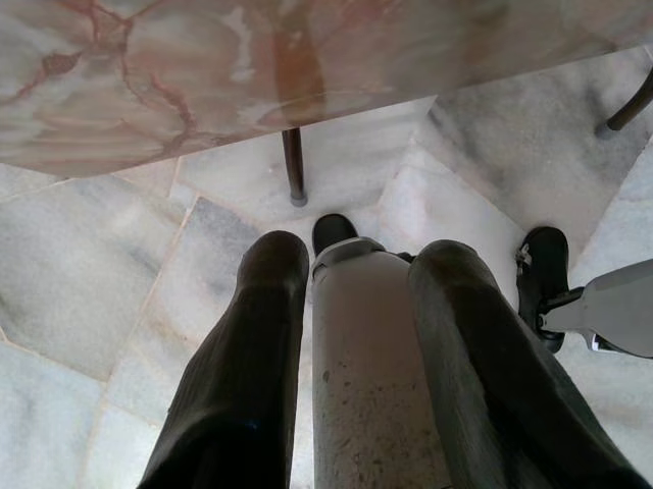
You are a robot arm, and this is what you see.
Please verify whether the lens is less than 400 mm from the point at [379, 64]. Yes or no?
yes
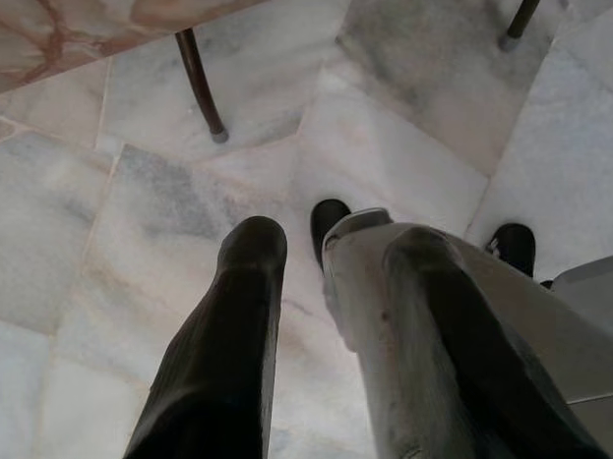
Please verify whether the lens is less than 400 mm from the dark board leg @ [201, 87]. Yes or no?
no
